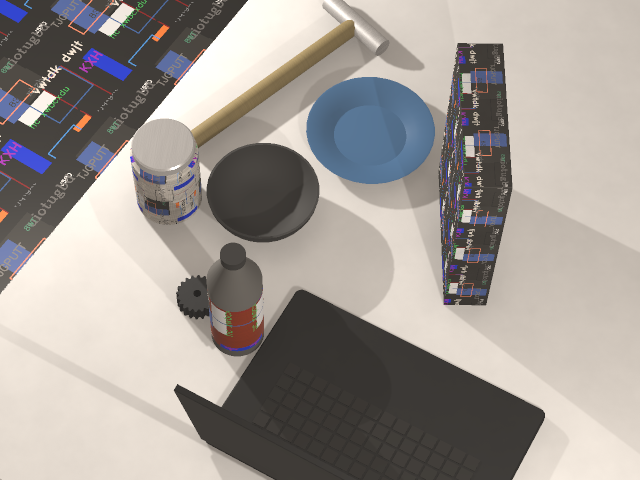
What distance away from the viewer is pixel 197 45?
325.8cm

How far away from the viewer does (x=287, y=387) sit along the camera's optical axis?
1.987m

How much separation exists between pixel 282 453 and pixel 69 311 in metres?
0.428

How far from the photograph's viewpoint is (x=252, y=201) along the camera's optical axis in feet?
6.988

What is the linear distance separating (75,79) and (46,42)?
0.111 meters

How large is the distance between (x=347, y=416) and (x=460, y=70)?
439mm

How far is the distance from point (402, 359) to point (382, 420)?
0.087 m

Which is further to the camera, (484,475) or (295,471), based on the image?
(484,475)

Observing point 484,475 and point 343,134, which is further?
point 343,134

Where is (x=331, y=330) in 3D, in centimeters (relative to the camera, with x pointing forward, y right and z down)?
(202.8, 1.4, 11.3)

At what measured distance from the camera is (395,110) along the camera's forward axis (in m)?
2.204

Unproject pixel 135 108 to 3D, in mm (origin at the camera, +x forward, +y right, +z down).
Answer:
(3179, -362, -258)

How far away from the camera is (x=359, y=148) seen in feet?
7.133

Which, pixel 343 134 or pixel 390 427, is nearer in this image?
pixel 390 427

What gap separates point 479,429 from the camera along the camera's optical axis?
196.4cm

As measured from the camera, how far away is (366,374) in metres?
1.998

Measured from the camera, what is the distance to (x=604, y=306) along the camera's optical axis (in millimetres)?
2065
